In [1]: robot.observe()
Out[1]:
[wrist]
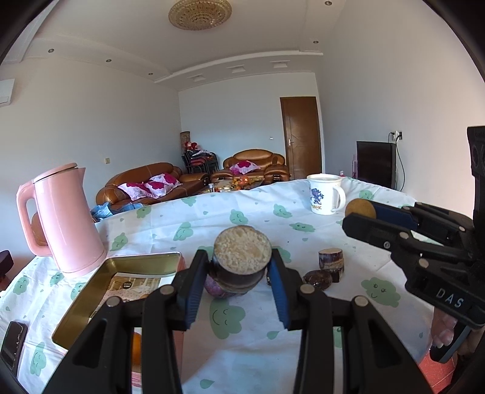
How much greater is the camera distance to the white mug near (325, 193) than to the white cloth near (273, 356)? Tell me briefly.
Approximately 29.3 centimetres.

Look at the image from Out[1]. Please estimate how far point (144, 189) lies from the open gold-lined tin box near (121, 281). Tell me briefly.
Roughly 236.8 centimetres in a straight line.

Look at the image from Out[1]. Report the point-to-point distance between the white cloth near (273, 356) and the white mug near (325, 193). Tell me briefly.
39.1 centimetres or so.

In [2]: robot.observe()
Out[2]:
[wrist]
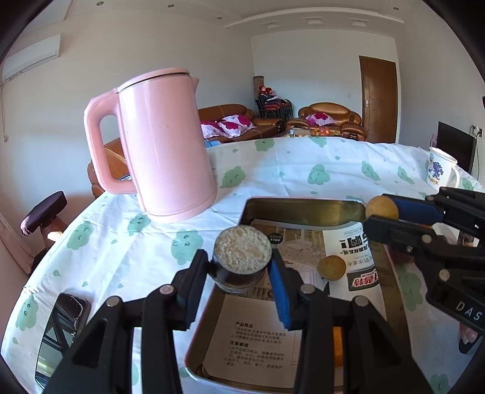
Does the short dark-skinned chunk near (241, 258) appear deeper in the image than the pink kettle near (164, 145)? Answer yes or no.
no

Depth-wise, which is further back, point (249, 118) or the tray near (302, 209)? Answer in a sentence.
Point (249, 118) is farther.

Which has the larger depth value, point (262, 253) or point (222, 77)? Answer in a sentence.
My answer is point (222, 77).

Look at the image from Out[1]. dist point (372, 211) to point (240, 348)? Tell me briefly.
Straight line: 17.8 centimetres.

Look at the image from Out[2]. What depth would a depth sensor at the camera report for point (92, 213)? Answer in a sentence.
I'd estimate 27.8 centimetres.

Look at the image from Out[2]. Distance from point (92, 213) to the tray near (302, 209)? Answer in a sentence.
They're about 36.3 centimetres apart.

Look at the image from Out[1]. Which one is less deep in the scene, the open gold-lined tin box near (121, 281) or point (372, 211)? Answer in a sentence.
Pretty sure it's point (372, 211).

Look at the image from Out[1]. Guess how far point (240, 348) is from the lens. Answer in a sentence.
It's about 15.1 centimetres away.

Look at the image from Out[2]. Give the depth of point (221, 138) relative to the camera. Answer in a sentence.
Point (221, 138) sits about 217.8 centimetres away.

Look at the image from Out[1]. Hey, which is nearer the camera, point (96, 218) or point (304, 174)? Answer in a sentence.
Point (96, 218) is in front.

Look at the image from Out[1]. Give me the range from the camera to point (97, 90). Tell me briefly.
186.8 centimetres, roughly.

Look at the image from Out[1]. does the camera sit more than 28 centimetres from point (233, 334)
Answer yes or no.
no

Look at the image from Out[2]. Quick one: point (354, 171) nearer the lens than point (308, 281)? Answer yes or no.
no

